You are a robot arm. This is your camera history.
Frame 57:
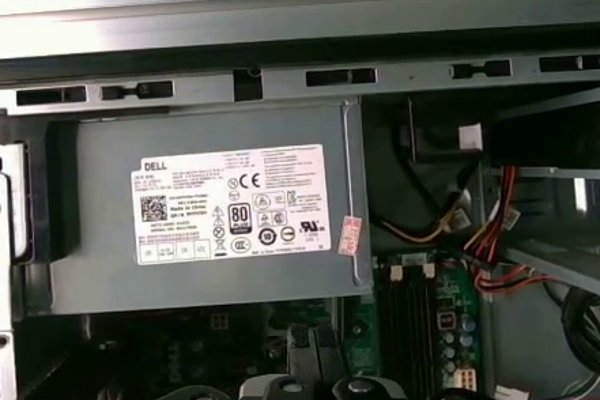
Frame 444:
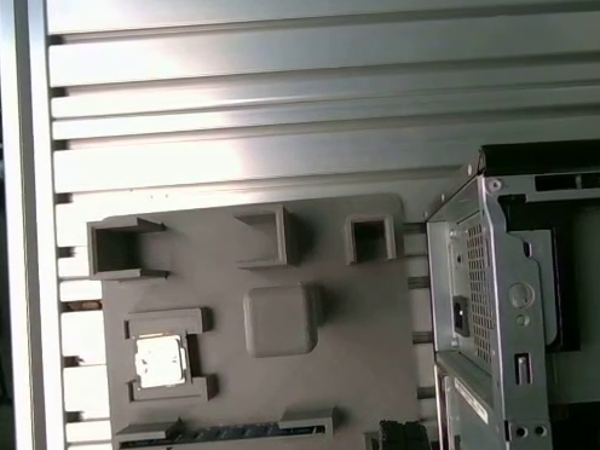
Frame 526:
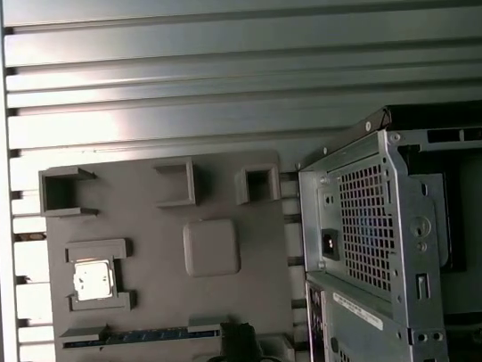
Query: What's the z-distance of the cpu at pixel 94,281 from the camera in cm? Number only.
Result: 30.9
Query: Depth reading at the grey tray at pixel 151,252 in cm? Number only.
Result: 32.4
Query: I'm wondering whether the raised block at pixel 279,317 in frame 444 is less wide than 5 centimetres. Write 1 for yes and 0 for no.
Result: 1
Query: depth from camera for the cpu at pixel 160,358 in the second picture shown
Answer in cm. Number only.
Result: 32.7
